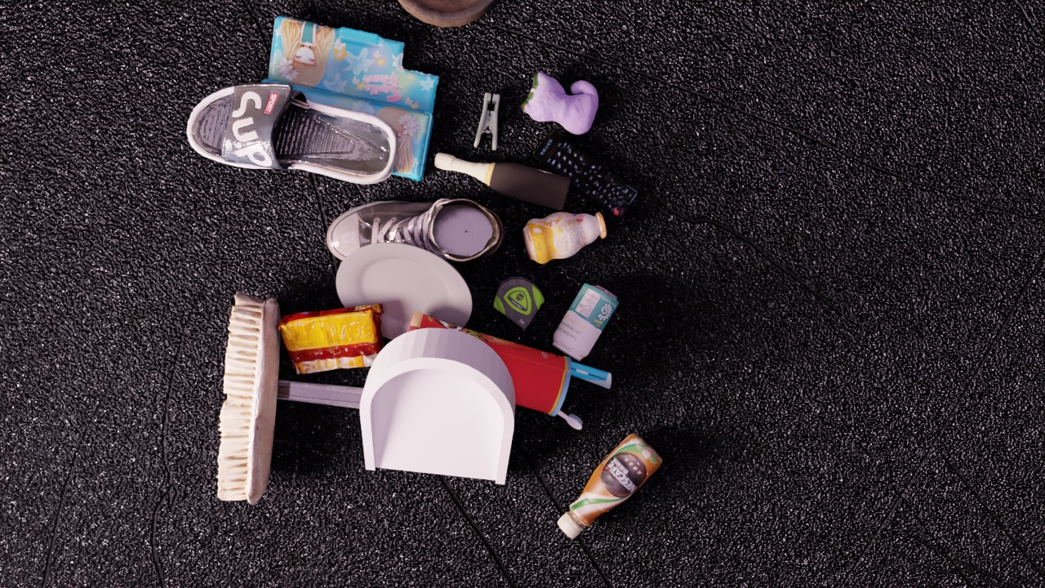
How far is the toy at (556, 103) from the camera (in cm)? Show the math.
Edges: (530, 90), (596, 113)
True size: about 9.5 cm
Apparent size = sqrt((596 - 530)^2 + (113 - 90)^2) = 70 px
Focal length: about 750 px
Distance from the camera = focal length * true size / apparent size = 750 * 9.5 / 70 = 101.8 cm
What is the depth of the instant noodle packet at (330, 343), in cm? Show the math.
Edges: (284, 344), (380, 334)
True size: about 12.8 cm
Apparent size = sqrt((380 - 284)^2 + (344 - 334)^2) = 97 px
Distance from the camera = focal length * true size / apparent size = 750 * 12.8 / 97 = 99.0 cm
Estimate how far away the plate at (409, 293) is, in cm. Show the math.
Edges: (336, 290), (470, 290)
True size: about 17.4 cm
Apparent size = 470 - 336 = 134 px
Distance from the camera = focal length * true size / apparent size = 750 * 17.4 / 134 = 97.4 cm
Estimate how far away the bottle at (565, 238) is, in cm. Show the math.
Edges: (525, 245), (605, 223)
True size: about 11.2 cm
Apparent size = sqrt((605 - 525)^2 + (245 - 223)^2) = 83 px
Distance from the camera = focal length * true size / apparent size = 750 * 11.2 / 83 = 101.2 cm
